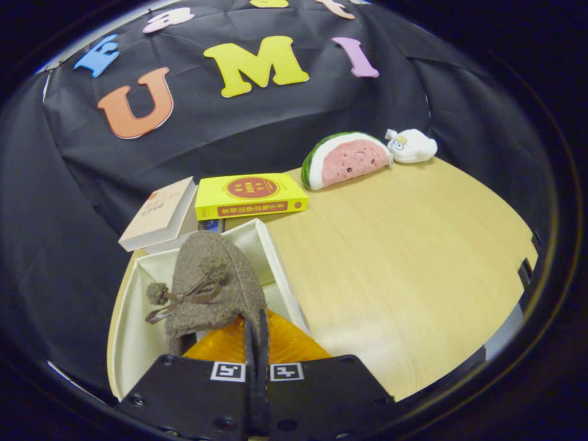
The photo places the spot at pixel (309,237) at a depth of forty centimetres.
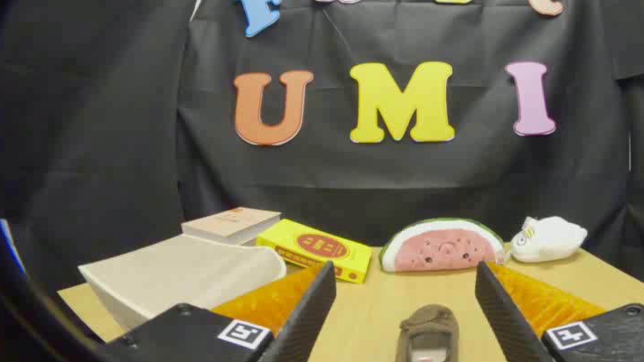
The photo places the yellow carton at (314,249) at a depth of sixty-eight centimetres.
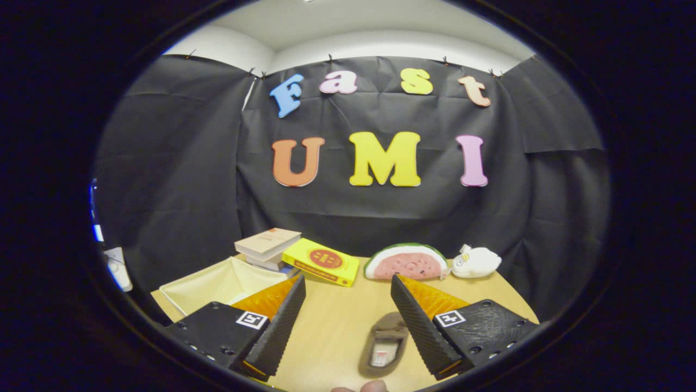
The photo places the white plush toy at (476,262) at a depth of forty-seven centimetres.
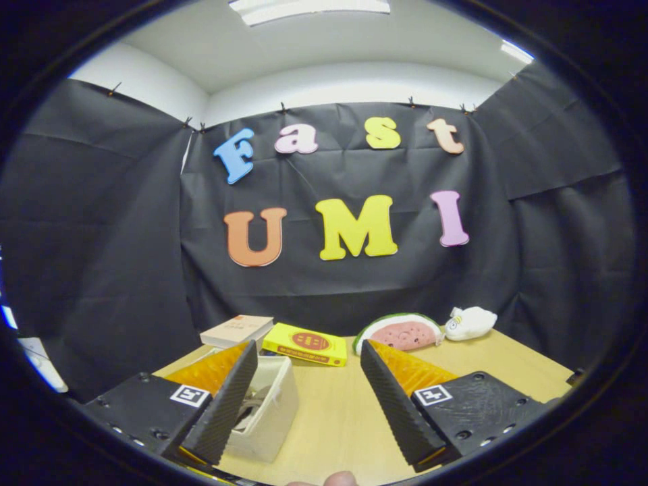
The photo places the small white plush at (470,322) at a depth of fifty-eight centimetres.
